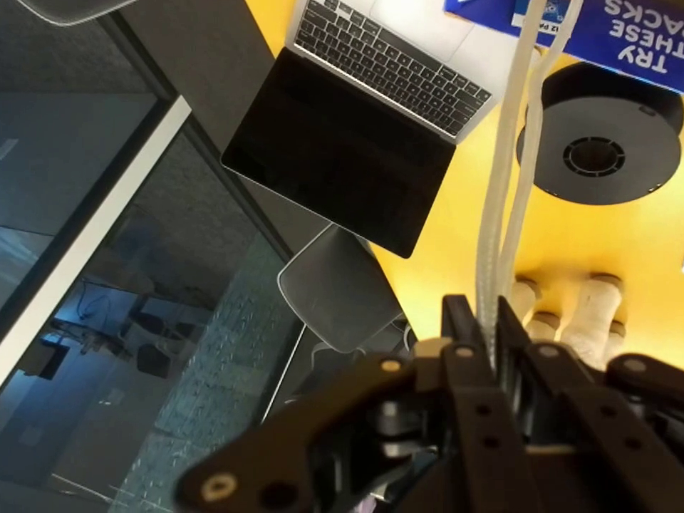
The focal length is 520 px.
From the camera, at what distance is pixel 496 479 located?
7.6cm

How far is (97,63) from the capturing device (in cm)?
257.1

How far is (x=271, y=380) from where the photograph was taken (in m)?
3.75

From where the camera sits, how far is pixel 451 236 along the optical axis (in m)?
1.02

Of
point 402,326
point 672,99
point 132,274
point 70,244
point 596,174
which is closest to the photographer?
point 672,99

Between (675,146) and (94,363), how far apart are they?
3.50 metres

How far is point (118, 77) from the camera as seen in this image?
8.538ft

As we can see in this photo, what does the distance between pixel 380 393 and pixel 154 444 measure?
3.32 meters

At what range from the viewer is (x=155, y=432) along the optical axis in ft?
10.01

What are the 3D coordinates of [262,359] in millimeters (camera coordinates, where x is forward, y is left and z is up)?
(3631, 540, -707)

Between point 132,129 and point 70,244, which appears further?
point 132,129

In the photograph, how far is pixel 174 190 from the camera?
3.31 meters

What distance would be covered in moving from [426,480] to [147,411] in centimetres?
383.5

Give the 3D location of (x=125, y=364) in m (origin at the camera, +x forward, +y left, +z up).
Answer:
(3.527, 1.410, -0.706)

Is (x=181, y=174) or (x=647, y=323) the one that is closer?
(x=647, y=323)

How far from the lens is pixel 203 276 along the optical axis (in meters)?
3.94

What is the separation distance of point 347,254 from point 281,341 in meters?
2.65

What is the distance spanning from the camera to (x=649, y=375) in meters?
0.11

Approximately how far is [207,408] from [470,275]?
8.637 feet

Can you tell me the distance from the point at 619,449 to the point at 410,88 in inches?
28.22

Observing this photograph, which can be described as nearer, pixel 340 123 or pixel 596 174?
pixel 596 174

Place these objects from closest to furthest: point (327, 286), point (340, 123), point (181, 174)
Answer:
point (340, 123), point (327, 286), point (181, 174)

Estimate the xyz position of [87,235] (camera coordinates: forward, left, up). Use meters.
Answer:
(2.292, 1.069, 0.088)
